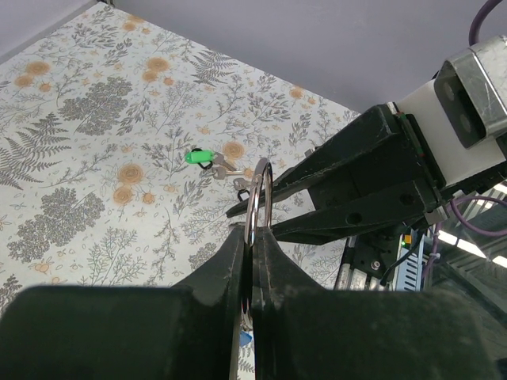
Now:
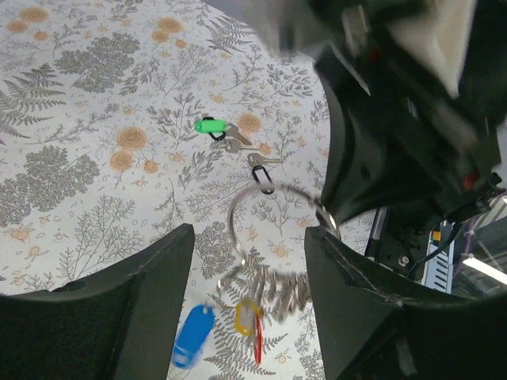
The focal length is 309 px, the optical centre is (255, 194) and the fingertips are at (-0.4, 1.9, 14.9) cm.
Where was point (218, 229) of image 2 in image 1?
[210, 250]
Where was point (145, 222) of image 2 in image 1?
[147, 248]
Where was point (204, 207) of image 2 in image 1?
[197, 230]
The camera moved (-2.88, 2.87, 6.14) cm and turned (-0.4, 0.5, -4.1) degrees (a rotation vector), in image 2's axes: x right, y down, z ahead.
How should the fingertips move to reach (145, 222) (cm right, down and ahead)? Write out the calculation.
Match in image 1: (147, 248)
Lens distortion: small
With the camera's turn undone = (147, 248) rotated by (0.4, -0.5, 4.1) degrees = (141, 238)
Shift in y = 238 − 222 = 16 px
Pixels from centre = 238 − 194 = 44 px
Depth = (focal length × move down − pixels from centre × move ahead) ÷ shift = (309 × 2.87 − 44 × 6.14) ÷ 16 = (886.83 − 270.16) ÷ 16 = 616.67 ÷ 16 = 38.5 cm
Right of the camera = (x − centre x) × depth ÷ focal length = (145 − 255) × 38.5 ÷ 309 = -13.7 cm
Down from the camera = (y − centre y) × depth ÷ focal length = (222 − 194) × 38.5 ÷ 309 = 3.5 cm
Offset = (right, down, depth) − fingertips = (-13.7, 3.5, 38.5) − (-0.4, 1.9, 14.9) = (-13.3, 1.6, 23.6) cm
Would closing now pinch that exact spot? no
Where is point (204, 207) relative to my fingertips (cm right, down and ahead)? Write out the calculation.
Match in image 1: (197, 230)
Lens distortion: small
With the camera's turn undone = (197, 230) rotated by (0.4, -0.5, 4.1) degrees = (192, 224)
Shift in y = 224 − 207 = 17 px
Pixels from centre = 224 − 194 = 30 px
Depth = (focal length × move down − pixels from centre × move ahead) ÷ shift = (309 × 2.87 − 30 × 6.14) ÷ 17 = (886.83 − 184.2) ÷ 17 = 702.63 ÷ 17 = 41.3 cm
Right of the camera = (x − centre x) × depth ÷ focal length = (204 − 255) × 41.3 ÷ 309 = -6.8 cm
Down from the camera = (y − centre y) × depth ÷ focal length = (207 − 194) × 41.3 ÷ 309 = 1.7 cm
Offset = (right, down, depth) − fingertips = (-6.8, 1.7, 41.3) − (-0.4, 1.9, 14.9) = (-6.4, -0.2, 26.4) cm
Would closing now pinch that exact spot? no
